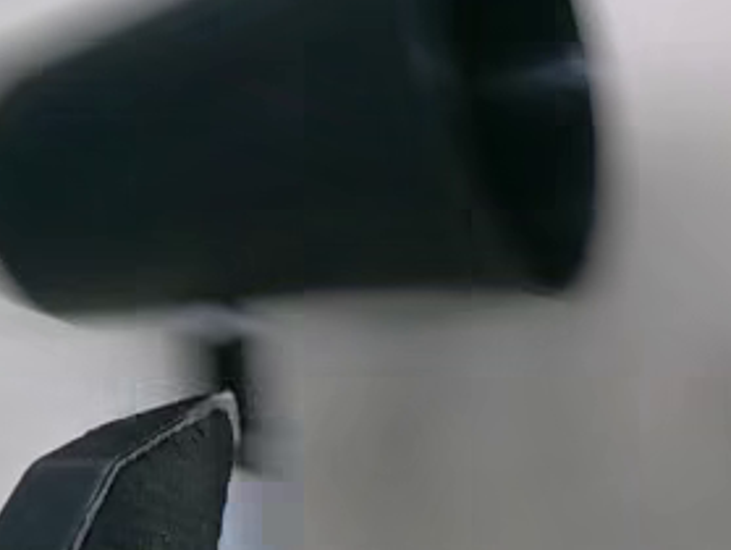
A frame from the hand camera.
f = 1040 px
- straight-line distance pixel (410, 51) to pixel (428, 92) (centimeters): 0.7
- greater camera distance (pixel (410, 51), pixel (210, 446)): pixel (410, 51)
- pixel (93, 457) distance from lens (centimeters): 8.0
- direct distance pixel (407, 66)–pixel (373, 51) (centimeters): 0.7
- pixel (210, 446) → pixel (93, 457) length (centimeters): 2.2
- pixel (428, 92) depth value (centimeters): 15.3
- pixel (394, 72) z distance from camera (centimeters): 15.6
